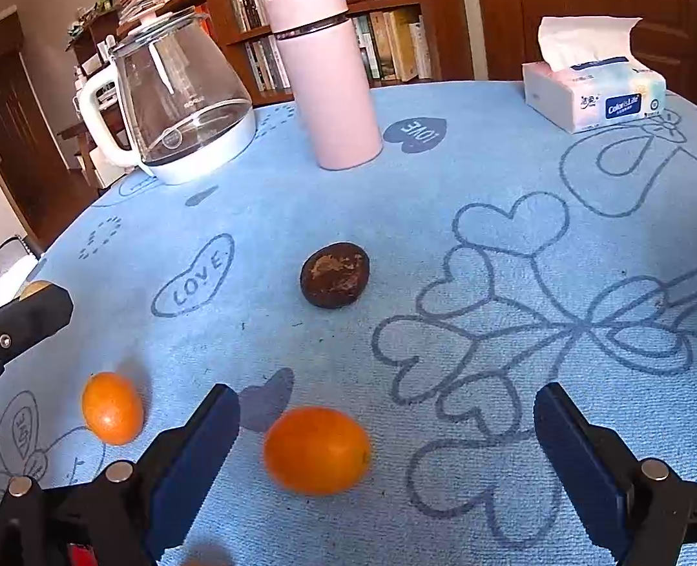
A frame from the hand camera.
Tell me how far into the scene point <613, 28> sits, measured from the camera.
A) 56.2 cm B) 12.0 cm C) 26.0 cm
C
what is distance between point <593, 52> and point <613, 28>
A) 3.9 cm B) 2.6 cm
A
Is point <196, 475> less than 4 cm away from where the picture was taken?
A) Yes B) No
B
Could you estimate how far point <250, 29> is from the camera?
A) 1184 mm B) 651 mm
A
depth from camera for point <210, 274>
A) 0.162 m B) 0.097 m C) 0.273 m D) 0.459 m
C
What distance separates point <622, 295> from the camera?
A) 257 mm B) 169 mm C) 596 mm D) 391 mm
B
